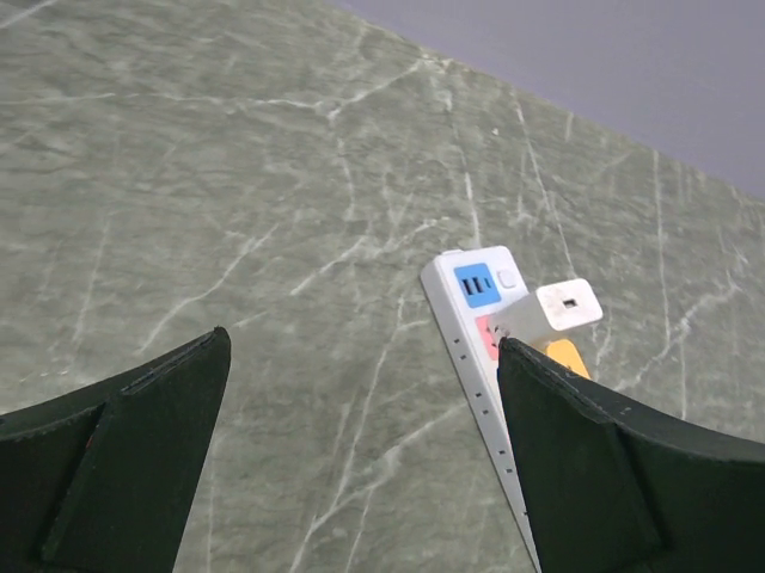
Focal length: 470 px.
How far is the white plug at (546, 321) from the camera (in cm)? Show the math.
Actual span ≈ 3.4 cm
Endpoints: (531, 293), (556, 339)
Span in the image = √((556 − 531)² + (339 − 293)²) = 52 px
Depth = focal length × actual span ÷ span in the image = 470 × 3.4 ÷ 52 = 30.7 cm
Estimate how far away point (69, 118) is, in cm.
31.8
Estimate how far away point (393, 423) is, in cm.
32.1
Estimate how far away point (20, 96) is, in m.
0.311
